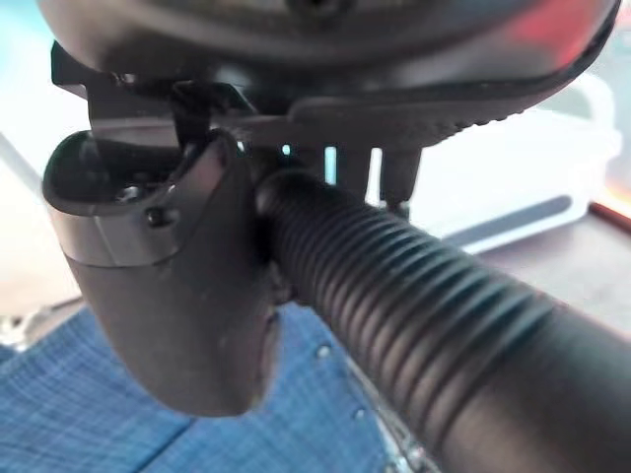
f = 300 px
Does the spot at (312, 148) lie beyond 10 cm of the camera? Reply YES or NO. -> NO
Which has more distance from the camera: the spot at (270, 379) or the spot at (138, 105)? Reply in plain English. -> The spot at (270, 379) is farther.
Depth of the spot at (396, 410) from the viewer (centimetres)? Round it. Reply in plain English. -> Approximately 5 cm.
